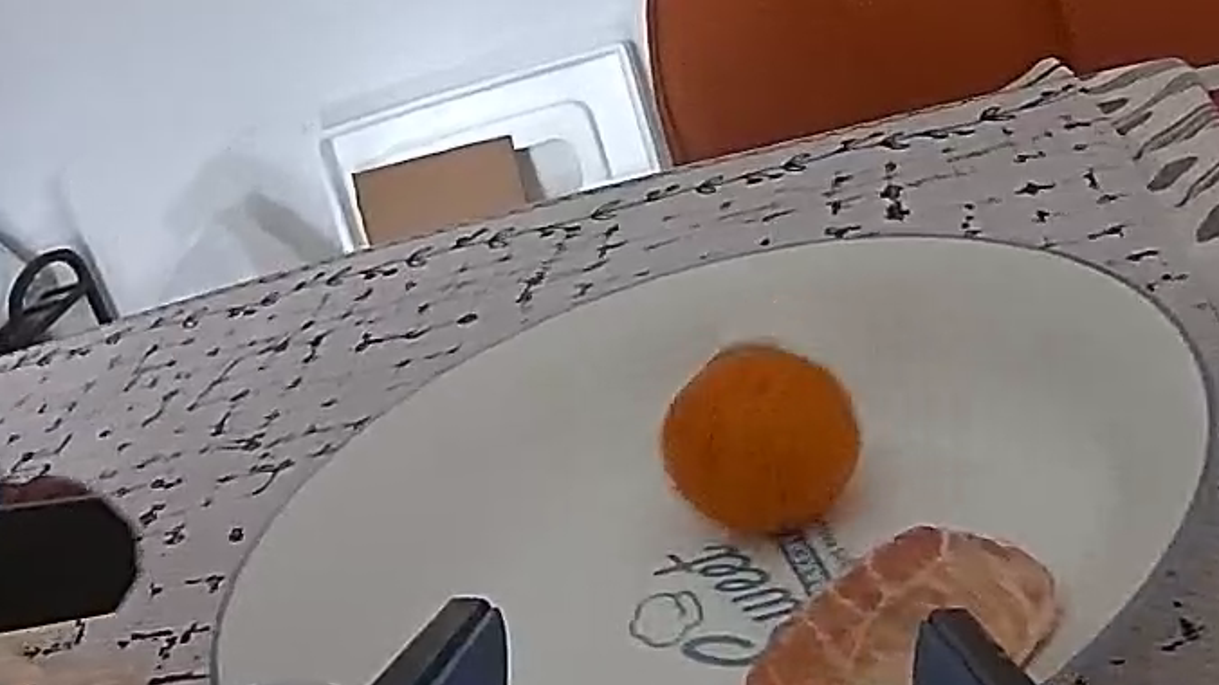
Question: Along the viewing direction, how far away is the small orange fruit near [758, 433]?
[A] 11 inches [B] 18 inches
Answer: A

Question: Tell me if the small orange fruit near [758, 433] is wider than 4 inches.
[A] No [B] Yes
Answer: A

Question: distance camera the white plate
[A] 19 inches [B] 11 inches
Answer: B

